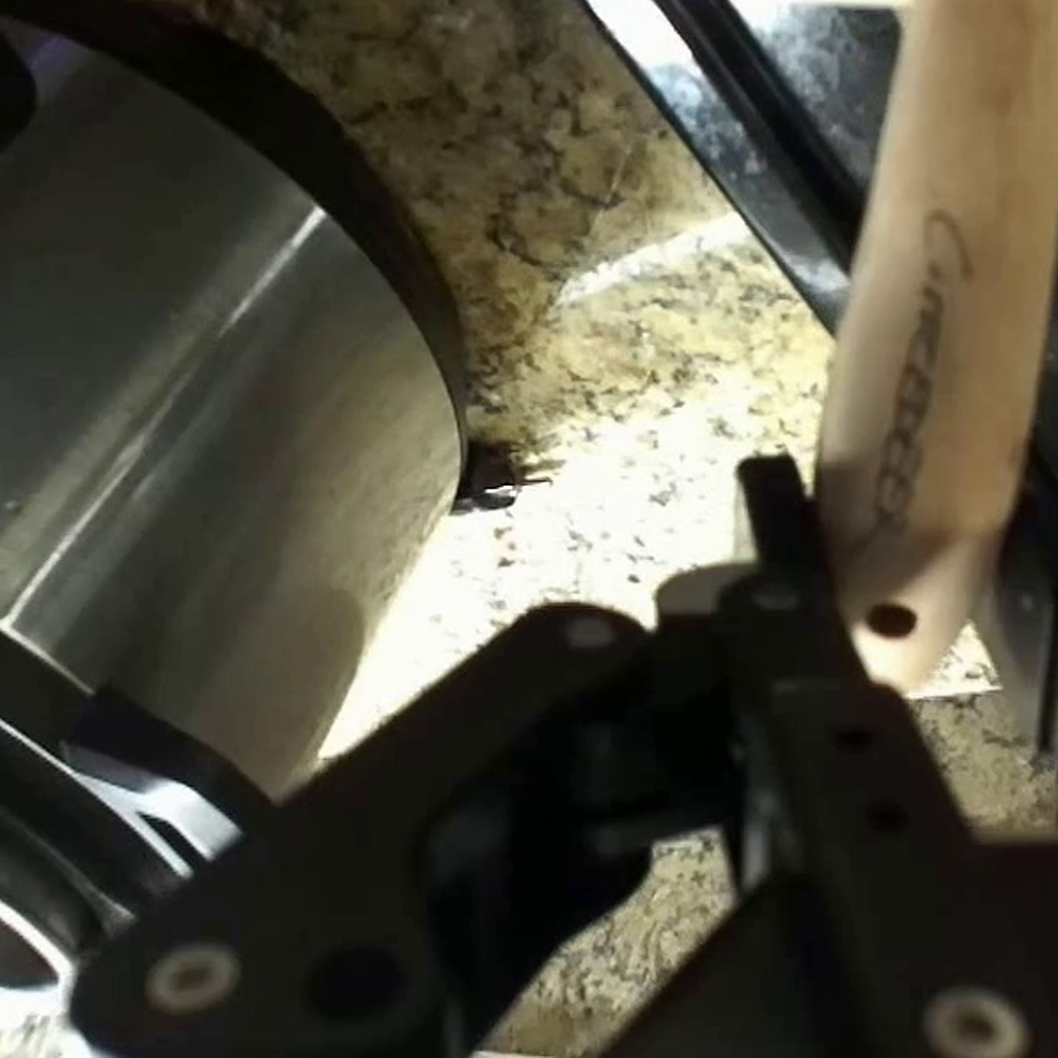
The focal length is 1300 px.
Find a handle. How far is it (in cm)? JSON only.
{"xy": [933, 378], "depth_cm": 14.6}
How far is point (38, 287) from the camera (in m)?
0.29
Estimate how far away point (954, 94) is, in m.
0.14
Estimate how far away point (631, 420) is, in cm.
43.5
